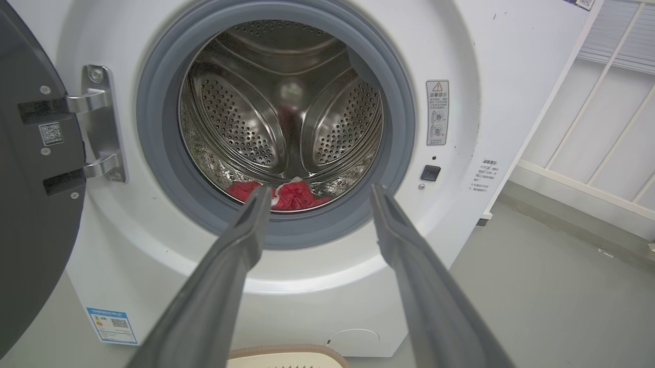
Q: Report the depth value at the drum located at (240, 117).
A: about 67.2cm
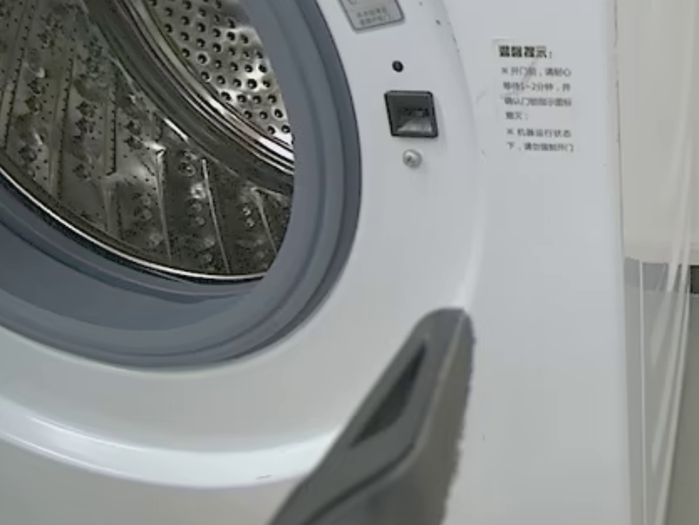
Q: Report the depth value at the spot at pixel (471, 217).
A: about 39.5cm
